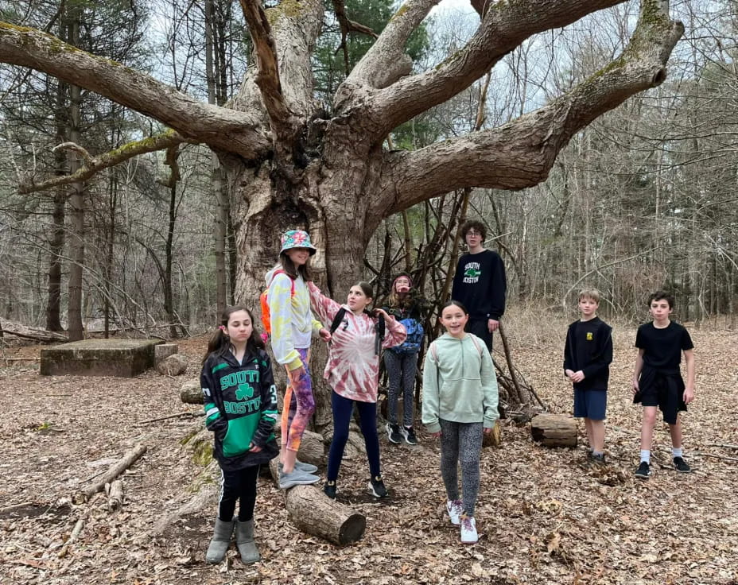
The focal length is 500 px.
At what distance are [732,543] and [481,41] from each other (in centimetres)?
367

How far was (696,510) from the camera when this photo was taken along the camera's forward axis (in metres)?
3.46

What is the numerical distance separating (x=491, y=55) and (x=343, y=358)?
2.49 meters

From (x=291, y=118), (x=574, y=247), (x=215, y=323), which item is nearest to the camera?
(x=291, y=118)

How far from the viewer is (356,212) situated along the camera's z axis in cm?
421

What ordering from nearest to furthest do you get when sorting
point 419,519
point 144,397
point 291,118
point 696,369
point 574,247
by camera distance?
point 419,519
point 291,118
point 144,397
point 696,369
point 574,247

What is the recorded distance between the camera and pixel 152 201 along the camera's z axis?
45.9 ft

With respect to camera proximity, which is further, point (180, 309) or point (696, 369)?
point (180, 309)

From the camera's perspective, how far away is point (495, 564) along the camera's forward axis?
8.91ft

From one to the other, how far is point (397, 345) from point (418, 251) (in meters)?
1.66

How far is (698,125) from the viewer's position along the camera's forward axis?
740 centimetres

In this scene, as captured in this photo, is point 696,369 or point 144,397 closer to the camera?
point 144,397

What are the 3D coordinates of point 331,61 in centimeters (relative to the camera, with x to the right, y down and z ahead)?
(-86, -523, 1123)

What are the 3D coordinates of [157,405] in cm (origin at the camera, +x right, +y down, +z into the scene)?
(-269, 144, 630)

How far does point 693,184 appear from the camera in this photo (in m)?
10.7

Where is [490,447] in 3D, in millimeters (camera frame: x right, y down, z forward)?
(1131, 1443, 4629)

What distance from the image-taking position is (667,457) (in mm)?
4496

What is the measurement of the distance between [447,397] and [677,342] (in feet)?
7.49

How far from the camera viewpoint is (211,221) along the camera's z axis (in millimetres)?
20234

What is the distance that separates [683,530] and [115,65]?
203 inches

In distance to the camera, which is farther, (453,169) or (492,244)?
(492,244)

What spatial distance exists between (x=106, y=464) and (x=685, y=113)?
34.9ft

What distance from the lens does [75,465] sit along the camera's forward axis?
421cm
